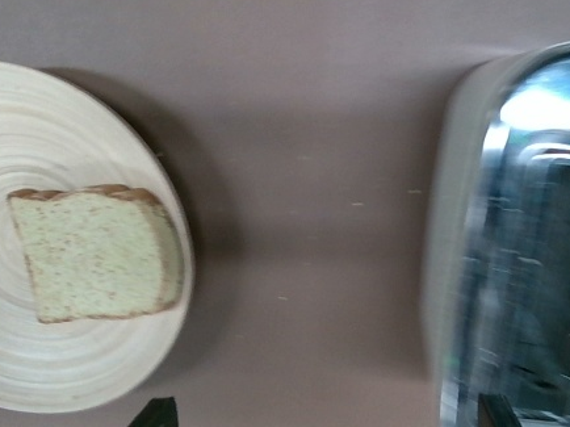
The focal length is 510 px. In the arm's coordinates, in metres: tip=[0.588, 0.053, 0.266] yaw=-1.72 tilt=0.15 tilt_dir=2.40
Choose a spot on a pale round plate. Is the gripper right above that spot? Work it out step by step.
Pale round plate: at (19, 128)
Going straight down, the gripper lands at: (372, 212)
Gap right in the picture ≈ -0.282 m
Gap up in the picture ≈ 0.075 m
Picture right, in the arm's axes = (cos(yaw), sin(yaw)) = (cos(-1.72), sin(-1.72)) = (-0.149, -0.989)
Picture up, in the arm's axes = (-sin(yaw), cos(yaw)) = (0.989, -0.149)
Move = gap right · picture right + gap up · picture up = -0.282 · (-0.149, -0.989) + 0.075 · (0.989, -0.149) = (0.116, 0.268) m
Target = tip + move = (0.588, 0.053) + (0.116, 0.268) = (0.704, 0.321) m
Length of the move = √(0.116² + 0.268²) = 0.292 m
Lined up (within 0.02 m)? 0.292 ≥ 0.02, so no
